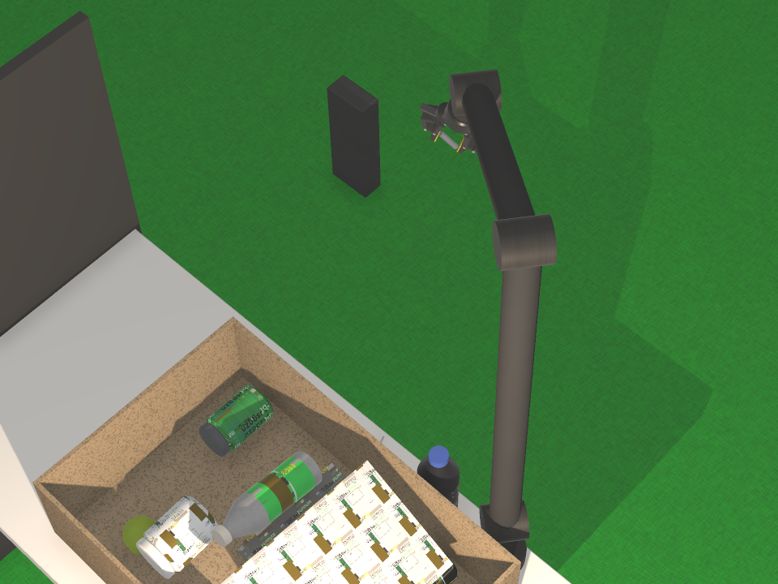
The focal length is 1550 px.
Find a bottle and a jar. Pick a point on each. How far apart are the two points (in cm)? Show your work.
Bottle: at (269, 498), depth ≈ 225.4 cm
Jar: at (236, 420), depth ≈ 244.4 cm
Offset across the image ≈ 11.8 cm
Depth offset = 244.4 - 225.4 = 19.0 cm
Distance = √(offset across the image² + depth offset²) = √(11.8² + 19.0²) = 22.4 cm
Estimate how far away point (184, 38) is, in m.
3.835
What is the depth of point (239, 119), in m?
3.687
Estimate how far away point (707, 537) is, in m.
3.072
